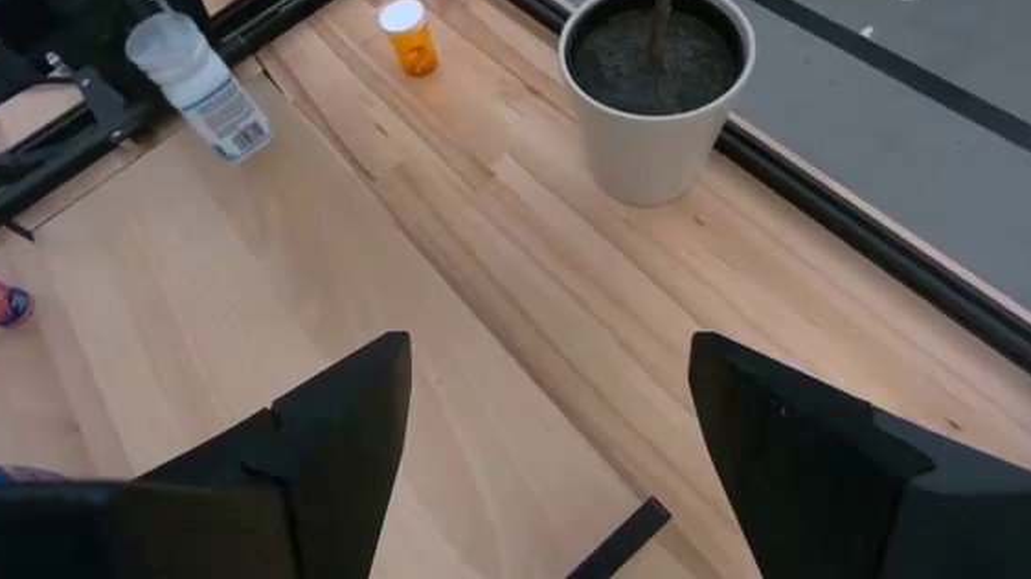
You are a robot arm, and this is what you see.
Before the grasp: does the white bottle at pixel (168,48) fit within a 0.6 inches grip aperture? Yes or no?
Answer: no
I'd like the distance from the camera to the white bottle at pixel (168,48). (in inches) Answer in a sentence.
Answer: The distance from the camera to the white bottle at pixel (168,48) comes out to 13 inches.
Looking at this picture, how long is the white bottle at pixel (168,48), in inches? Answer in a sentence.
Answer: End to end, the white bottle at pixel (168,48) spans about 4 inches.
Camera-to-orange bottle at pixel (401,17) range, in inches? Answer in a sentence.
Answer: The orange bottle at pixel (401,17) lies at roughly 22 inches from the camera.
